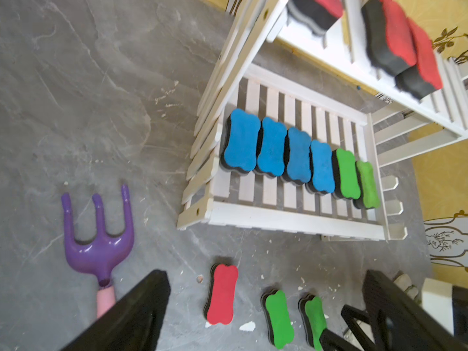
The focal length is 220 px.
To center the gripper on the green eraser at column 368, row 201, go left or right? Format: JSON
Answer:
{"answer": "right"}
Compute the depth of the green eraser at column 368, row 201 in camera coordinates. Measure in mm. Format: JSON
Answer:
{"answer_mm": 324}
Hey, is the red eraser at column 225, row 273 within 400 millimeters of your fingertips right now? Format: JSON
Answer:
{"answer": true}
Lateral offset direction of the purple garden fork relative to the TCP: left or right? Format: JSON
Answer:
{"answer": "left"}
The purple garden fork — how far ahead of the fingertips along the approach axis? Measure in mm. Format: JSON
Answer:
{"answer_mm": 127}
